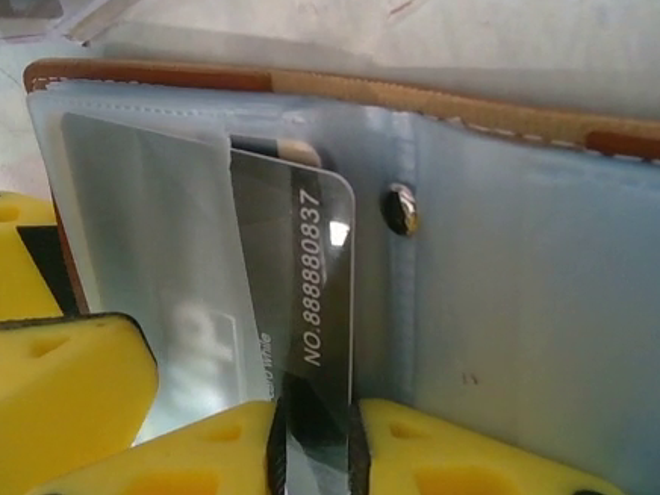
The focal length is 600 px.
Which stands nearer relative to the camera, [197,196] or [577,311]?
[577,311]

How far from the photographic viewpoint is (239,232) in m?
0.084

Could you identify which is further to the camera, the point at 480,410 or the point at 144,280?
the point at 144,280

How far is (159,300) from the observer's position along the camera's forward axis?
0.342 feet

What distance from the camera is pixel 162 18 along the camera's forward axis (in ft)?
0.300

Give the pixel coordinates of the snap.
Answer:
(398,209)

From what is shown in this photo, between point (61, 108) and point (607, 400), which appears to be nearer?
point (607, 400)

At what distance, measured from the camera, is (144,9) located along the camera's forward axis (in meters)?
0.093

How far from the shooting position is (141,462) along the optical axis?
7.1 cm

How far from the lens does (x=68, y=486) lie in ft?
0.214

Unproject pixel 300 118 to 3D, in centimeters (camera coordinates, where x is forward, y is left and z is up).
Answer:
(7.2, 0.4, 1.6)

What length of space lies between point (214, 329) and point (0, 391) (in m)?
0.033

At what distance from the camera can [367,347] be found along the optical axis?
0.082m

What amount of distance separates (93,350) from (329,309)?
3.7 cm

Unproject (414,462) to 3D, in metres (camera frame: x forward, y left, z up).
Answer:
(0.072, -0.010, -0.025)

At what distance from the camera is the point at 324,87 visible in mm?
75

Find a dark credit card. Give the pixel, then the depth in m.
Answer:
(312, 265), 0.079 m

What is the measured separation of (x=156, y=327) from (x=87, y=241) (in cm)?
2.1

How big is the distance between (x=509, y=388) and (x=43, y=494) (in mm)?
54
